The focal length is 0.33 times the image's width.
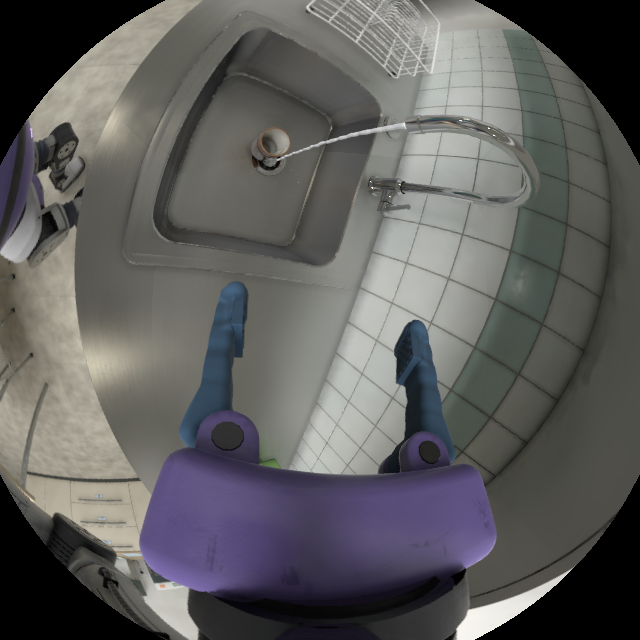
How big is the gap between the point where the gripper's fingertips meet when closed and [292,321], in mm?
339

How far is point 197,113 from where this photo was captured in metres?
0.218

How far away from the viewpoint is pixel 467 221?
33.3cm

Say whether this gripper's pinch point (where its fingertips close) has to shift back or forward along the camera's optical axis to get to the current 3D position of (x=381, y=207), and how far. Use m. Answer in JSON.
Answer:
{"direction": "forward", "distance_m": 0.267}

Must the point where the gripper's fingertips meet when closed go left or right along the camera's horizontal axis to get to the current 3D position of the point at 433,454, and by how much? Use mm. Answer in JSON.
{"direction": "right", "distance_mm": 33}

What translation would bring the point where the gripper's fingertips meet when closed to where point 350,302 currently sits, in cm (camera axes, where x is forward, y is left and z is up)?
(42.4, -7.6, 4.5)

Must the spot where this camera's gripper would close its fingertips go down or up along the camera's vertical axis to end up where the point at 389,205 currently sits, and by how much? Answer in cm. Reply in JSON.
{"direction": "up", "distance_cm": 24.4}

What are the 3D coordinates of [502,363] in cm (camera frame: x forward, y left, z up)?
(28.9, -33.8, -8.0)

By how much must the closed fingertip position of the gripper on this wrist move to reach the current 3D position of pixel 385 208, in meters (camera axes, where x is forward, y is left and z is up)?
(0.263, -0.135, 0.237)

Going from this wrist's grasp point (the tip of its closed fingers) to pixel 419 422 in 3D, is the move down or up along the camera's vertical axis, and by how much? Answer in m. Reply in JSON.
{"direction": "down", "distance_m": 0.042}

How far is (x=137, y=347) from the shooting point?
0.275 meters

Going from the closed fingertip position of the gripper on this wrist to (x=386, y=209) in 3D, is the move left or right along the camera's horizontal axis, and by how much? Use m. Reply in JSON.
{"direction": "right", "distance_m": 0.136}

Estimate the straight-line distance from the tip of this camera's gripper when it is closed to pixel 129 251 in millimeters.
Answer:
308

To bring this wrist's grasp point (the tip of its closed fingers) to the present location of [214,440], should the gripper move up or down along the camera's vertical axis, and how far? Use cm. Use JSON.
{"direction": "down", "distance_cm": 3.3}

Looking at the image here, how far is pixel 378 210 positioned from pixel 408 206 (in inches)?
4.03

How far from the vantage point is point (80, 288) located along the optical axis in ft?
0.572

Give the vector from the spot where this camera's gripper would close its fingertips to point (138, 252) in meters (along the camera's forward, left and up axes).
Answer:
(0.088, 0.271, 0.098)

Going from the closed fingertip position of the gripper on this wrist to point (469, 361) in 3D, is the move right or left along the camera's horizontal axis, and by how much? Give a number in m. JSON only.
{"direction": "right", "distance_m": 0.285}
